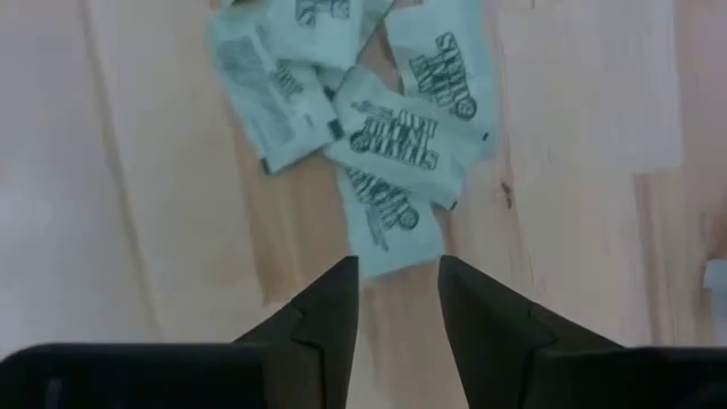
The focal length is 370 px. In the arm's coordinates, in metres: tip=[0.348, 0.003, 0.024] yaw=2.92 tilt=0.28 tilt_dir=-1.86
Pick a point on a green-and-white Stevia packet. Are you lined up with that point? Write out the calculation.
Green-and-white Stevia packet: pixel (394, 232)
Spot straight below the gripper: (389, 246)
Gap right in the picture ≈ 0.002 m
Gap up in the picture ≈ 0.006 m
Picture right, in the arm's axes = (cos(yaw), sin(yaw)) = (cos(2.92), sin(2.92)) = (-0.976, 0.220)
Picture up, in the arm's axes = (-sin(yaw), cos(yaw)) = (-0.220, -0.976)
Move = gap right · picture right + gap up · picture up = 0.002 · (-0.976, 0.220) + 0.006 · (-0.220, -0.976) = (-0.003, -0.005) m
New position = tip + move = (0.348, 0.003) + (-0.003, -0.005) = (0.345, -0.002) m
Distance to move = √((-0.003)² + (-0.005)²) = 0.006 m
Lined up (within 0.02 m)? 0.006 < 0.02, so yes
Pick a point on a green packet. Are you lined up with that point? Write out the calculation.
Green packet: pixel (407, 143)
Spot straight below the gripper: (389, 246)
Gap right in the picture ≈ 0.006 m
Gap up in the picture ≈ 0.040 m
Picture right, in the arm's axes = (cos(yaw), sin(yaw)) = (cos(2.92), sin(2.92)) = (-0.976, 0.220)
Picture up, in the arm's axes = (-sin(yaw), cos(yaw)) = (-0.220, -0.976)
Move = gap right · picture right + gap up · picture up = 0.006 · (-0.976, 0.220) + 0.040 · (-0.220, -0.976) = (-0.015, -0.038) m
New position = tip + move = (0.348, 0.003) + (-0.015, -0.038) = (0.333, -0.035) m
Distance to move = √((-0.015)² + (-0.038)²) = 0.041 m
Lined up (within 0.02 m)? 0.041 ≥ 0.02, so no
